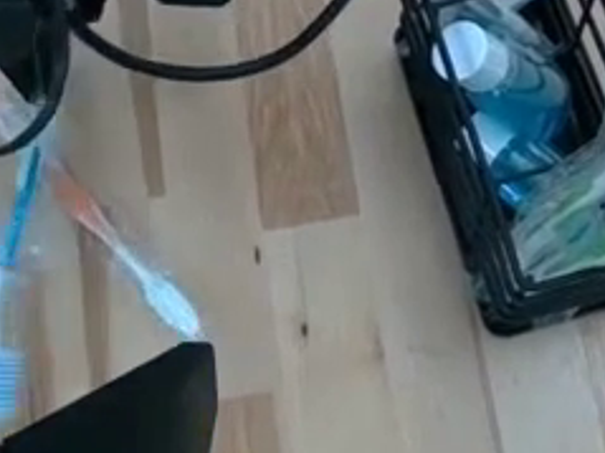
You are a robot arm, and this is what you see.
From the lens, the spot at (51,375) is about 15in away.
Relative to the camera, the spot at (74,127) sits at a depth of 16in.
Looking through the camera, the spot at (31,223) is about 16in away.
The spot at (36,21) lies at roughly 11in from the camera.
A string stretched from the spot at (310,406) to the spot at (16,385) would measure 5in.
